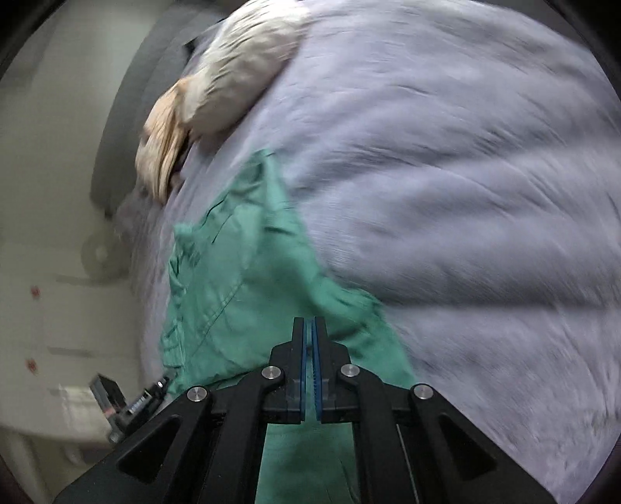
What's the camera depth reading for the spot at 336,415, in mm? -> 65 mm
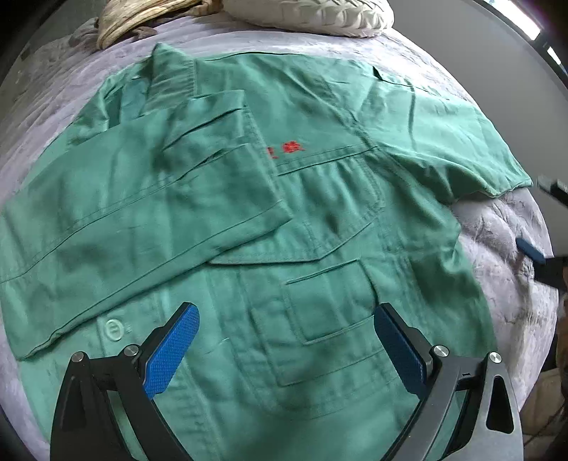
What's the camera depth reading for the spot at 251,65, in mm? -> 189 mm
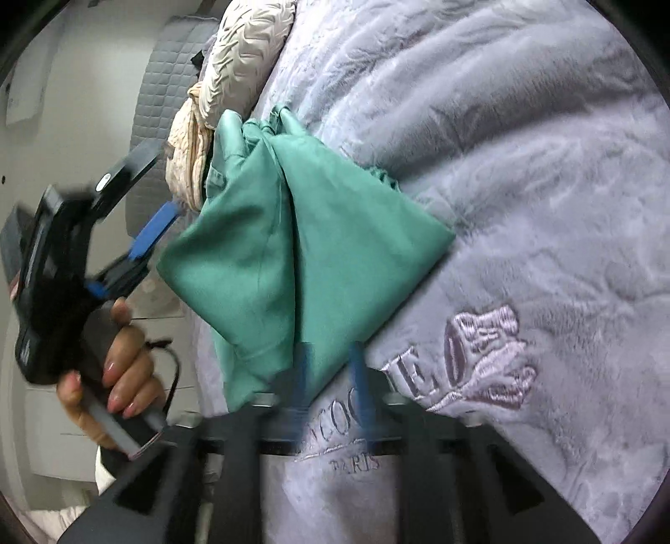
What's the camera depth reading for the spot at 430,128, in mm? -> 106 mm
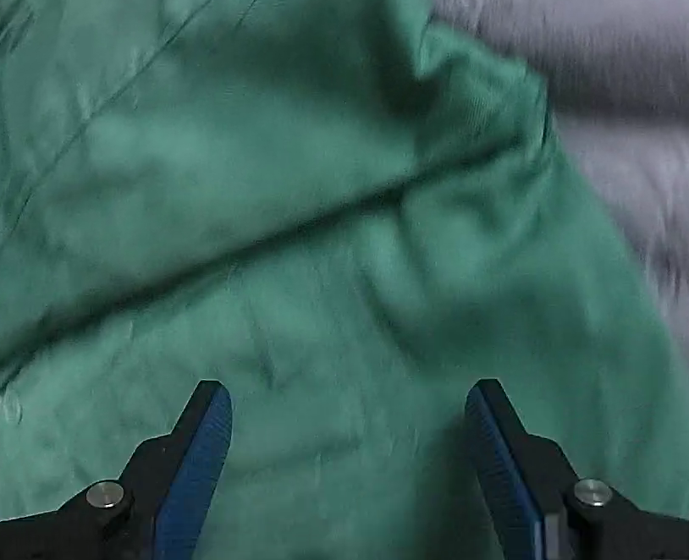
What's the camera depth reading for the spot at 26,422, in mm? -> 223 mm
